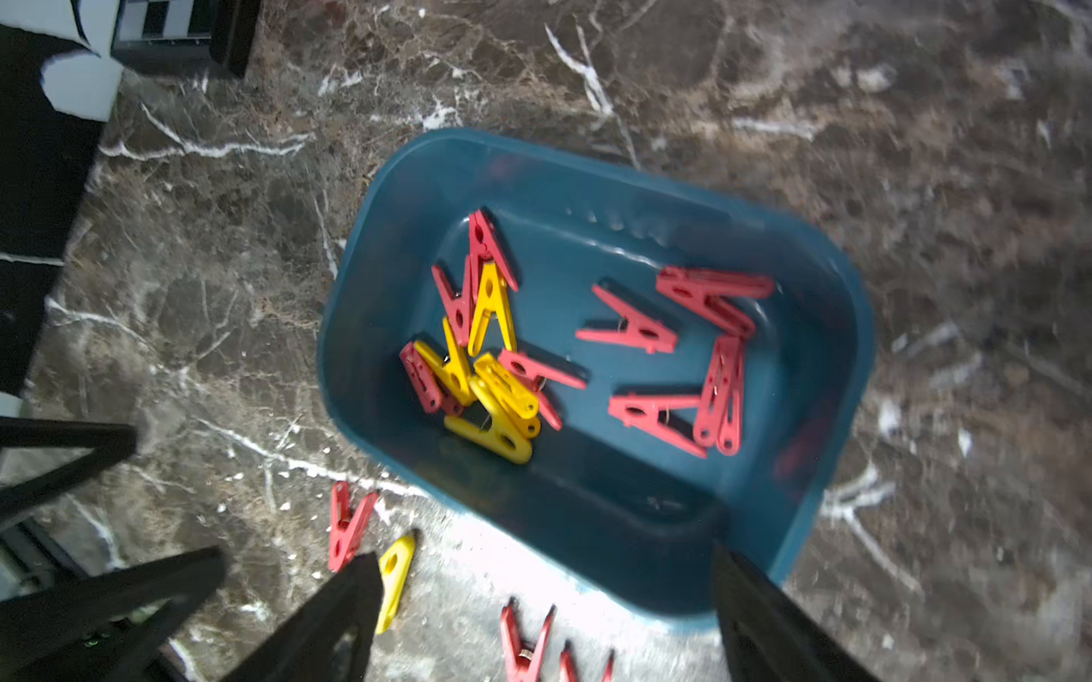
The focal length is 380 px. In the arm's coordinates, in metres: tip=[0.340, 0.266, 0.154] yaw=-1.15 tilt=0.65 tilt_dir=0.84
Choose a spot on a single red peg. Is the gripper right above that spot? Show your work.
Single red peg: pixel (629, 333)
Going straight down, the gripper lands at: (610, 472)
Offset right in the picture ≈ 0.013 m
Offset up in the picture ≈ 0.074 m
Picture right, in the arm's axes = (cos(yaw), sin(yaw)) = (cos(-1.15), sin(-1.15)) = (0.408, -0.913)
Picture up, in the arm's axes = (-sin(yaw), cos(yaw)) = (0.913, 0.408)
Move = offset right × picture right + offset up × picture up = 0.013 × (0.408, -0.913) + 0.074 × (0.913, 0.408) = (0.073, 0.018) m
New position = tip + move = (0.340, 0.266) + (0.073, 0.018) = (0.413, 0.284) m
Length of the move = √(0.073² + 0.018²) = 0.075 m
Lined up (within 0.02 m)? 0.075 ≥ 0.02, so no
